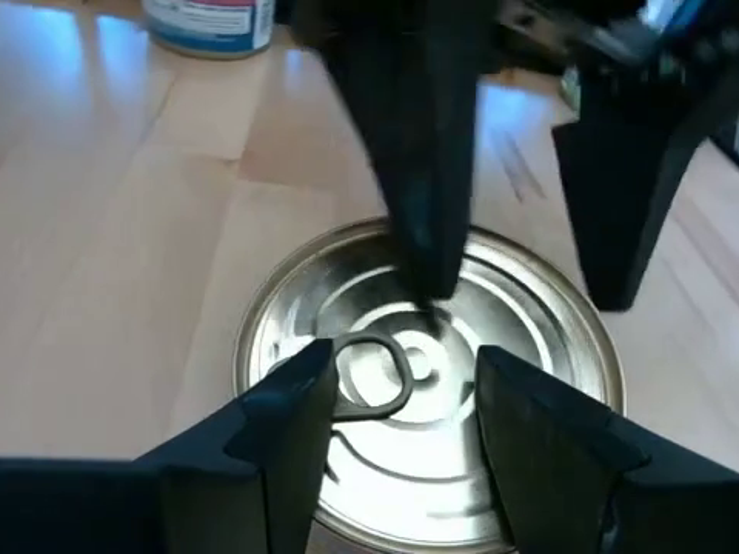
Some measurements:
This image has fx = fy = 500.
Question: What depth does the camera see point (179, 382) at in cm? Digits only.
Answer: 10.9

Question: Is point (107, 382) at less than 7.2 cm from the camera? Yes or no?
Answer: no

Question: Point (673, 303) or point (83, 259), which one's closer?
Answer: point (83, 259)

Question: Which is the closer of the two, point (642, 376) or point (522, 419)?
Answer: point (522, 419)

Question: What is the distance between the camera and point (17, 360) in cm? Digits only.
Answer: 10.6

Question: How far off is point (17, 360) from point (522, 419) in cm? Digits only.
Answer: 10.5

